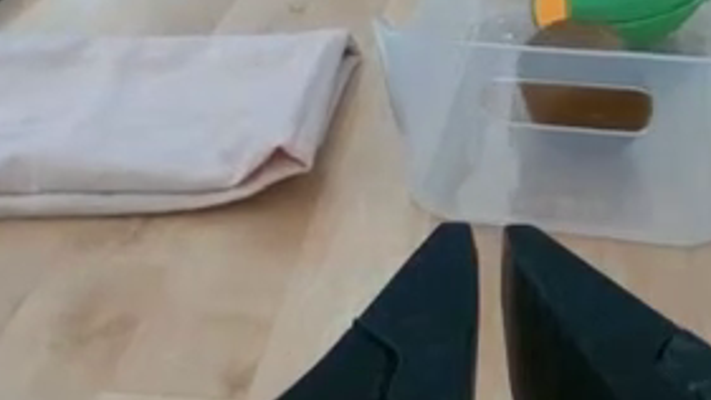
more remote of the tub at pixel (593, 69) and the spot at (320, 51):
the spot at (320, 51)
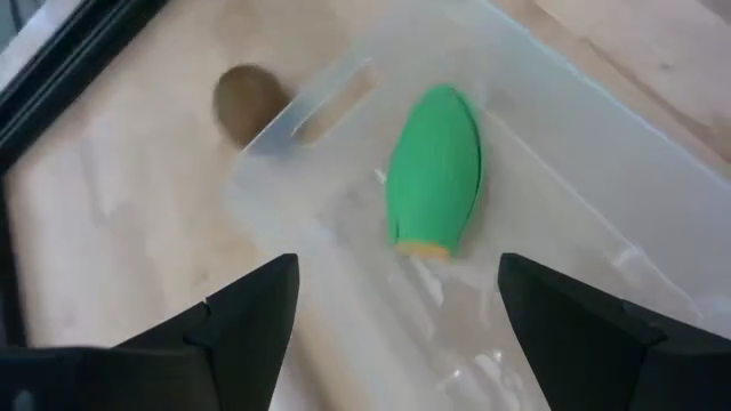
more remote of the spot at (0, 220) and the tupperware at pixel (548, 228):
the spot at (0, 220)
